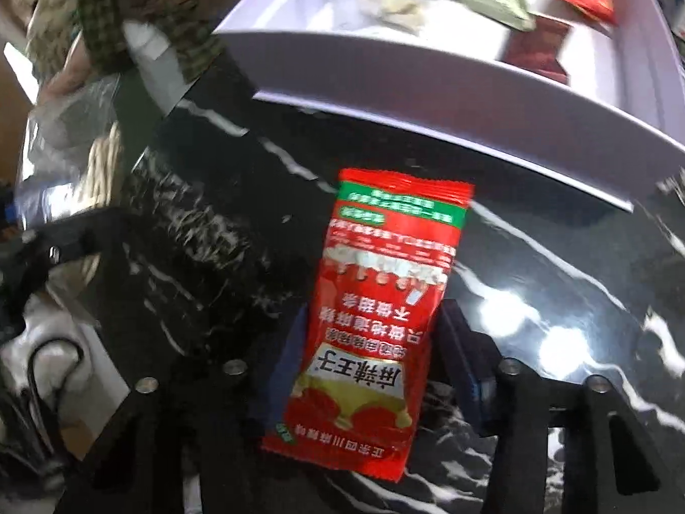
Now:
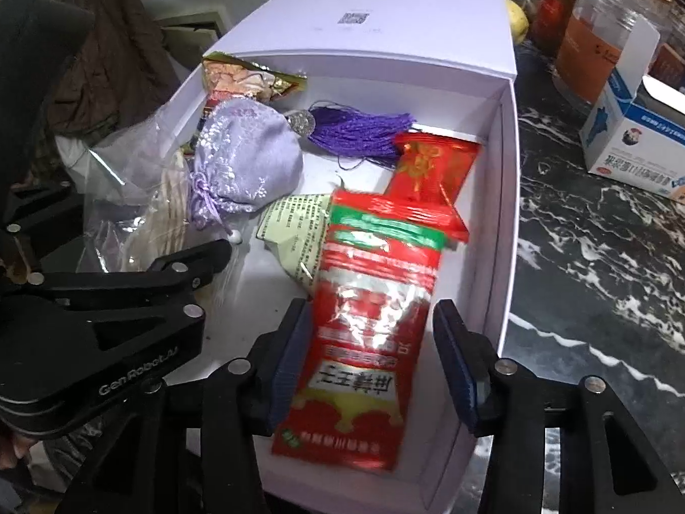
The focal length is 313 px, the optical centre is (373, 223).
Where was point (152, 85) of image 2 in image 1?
out of view
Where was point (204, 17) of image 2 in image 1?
out of view
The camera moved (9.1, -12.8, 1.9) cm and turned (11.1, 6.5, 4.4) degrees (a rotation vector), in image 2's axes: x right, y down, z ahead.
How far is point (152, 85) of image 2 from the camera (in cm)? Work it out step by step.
Match in image 1: out of view, so can't triangulate
Estimated depth ≈ 56.8 cm
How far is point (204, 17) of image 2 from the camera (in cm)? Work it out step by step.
Match in image 1: out of view, so can't triangulate
Estimated depth ≈ 60.5 cm
